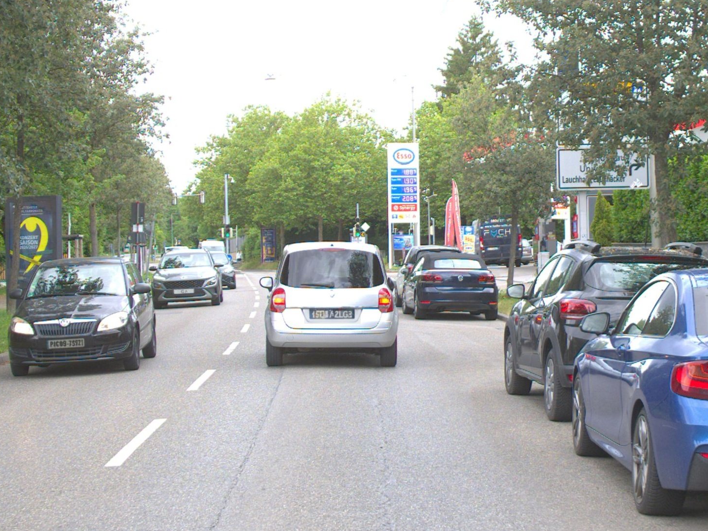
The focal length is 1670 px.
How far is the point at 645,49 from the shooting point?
2154 cm

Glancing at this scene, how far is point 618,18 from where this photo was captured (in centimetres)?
2379

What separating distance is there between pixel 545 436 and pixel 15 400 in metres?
6.74

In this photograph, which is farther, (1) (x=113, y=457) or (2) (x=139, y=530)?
(1) (x=113, y=457)

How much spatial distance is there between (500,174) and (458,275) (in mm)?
8103

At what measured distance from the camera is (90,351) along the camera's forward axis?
21.5 metres

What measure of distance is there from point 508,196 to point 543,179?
97cm

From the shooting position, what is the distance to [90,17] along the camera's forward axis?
27.3m

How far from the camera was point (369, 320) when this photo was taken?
1974 centimetres

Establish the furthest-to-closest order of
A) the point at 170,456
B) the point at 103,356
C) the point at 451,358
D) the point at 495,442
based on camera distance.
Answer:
the point at 451,358 → the point at 103,356 → the point at 495,442 → the point at 170,456

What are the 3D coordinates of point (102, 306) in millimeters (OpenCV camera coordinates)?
(-3253, 531, 21635)

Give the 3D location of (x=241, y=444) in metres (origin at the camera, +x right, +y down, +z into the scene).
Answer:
(-0.86, 1.36, 12.75)

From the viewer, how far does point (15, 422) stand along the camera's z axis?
15501mm

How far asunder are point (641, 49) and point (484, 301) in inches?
490

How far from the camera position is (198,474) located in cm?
1136

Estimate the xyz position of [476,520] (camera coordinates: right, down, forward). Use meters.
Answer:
(0.68, 1.42, 9.35)

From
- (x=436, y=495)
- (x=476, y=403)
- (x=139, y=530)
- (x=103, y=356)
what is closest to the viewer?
(x=139, y=530)

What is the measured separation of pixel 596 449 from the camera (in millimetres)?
11857

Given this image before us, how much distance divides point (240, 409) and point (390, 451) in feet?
10.9

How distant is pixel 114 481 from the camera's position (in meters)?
11.1

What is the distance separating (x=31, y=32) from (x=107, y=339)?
478cm

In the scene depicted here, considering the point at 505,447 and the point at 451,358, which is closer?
the point at 505,447
